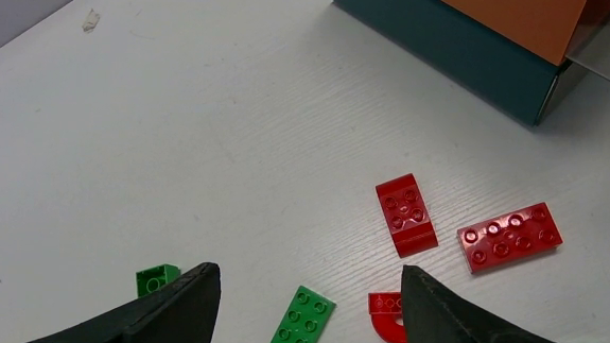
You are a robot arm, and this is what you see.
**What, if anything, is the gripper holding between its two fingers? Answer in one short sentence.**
The gripper isn't holding anything between its fingers.

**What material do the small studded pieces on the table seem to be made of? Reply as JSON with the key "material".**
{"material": "plastic"}

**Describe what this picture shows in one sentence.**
Red and green toy building bricks lie scattered on a pale surface, with two black gripper fingers at the bottom and a dark teal and orange box-like object at the top right.

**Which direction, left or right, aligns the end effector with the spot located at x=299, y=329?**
Left

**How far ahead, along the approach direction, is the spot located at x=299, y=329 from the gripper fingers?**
65 mm

